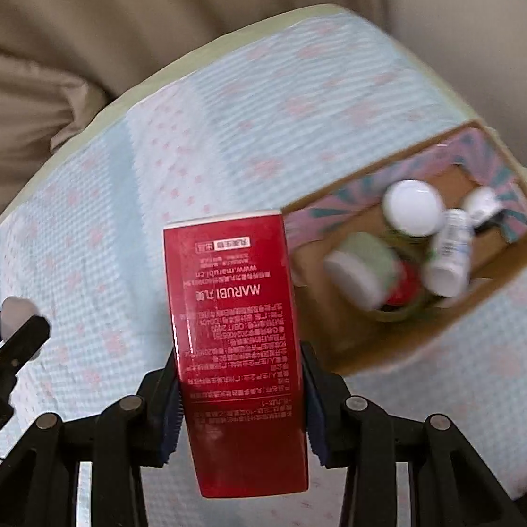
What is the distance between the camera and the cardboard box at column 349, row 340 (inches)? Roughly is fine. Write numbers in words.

Thirteen inches.

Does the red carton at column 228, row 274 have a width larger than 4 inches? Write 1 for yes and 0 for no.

0

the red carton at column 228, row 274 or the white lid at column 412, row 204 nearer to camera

The red carton.

